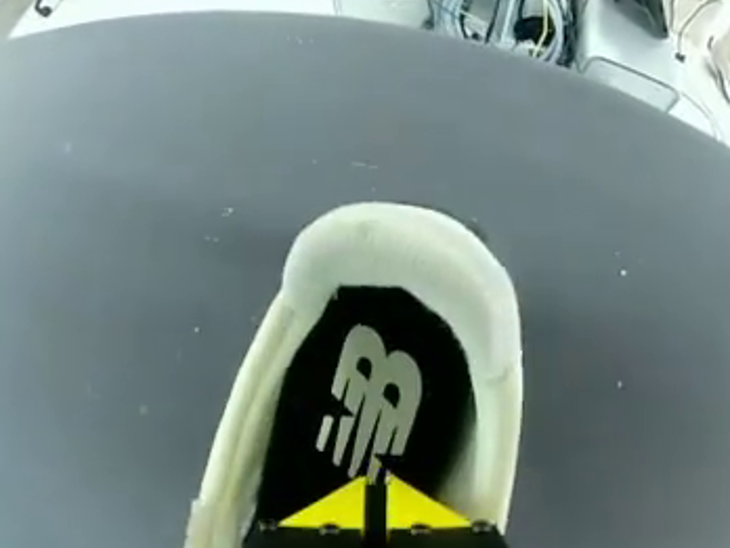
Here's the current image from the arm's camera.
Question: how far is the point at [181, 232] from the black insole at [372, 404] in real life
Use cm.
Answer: ~14.5 cm

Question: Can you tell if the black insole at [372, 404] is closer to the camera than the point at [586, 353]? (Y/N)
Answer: Y

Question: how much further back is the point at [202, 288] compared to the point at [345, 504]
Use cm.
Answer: ~11.3 cm

